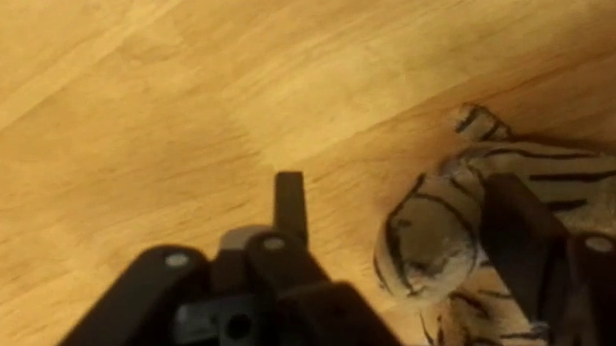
From where the picture was taken, point column 436, row 129 is about 22.7 centimeters away.
Point column 325, row 329 sits 9.3 centimeters from the camera.
The direct distance between point column 436, row 129 and point column 527, row 0 works out to 5.3 centimeters.
The range from the camera to point column 560, row 59 is 20.5 centimeters.
In terms of distance to the camera, between point column 245, row 76 and point column 493, row 254 the larger belongs to point column 245, row 76.
Point column 325, row 329 lies at a distance from point column 493, row 254 of about 8.4 centimeters.
A straight line from point column 560, row 59 to point column 418, row 208 would be 6.9 centimeters long.
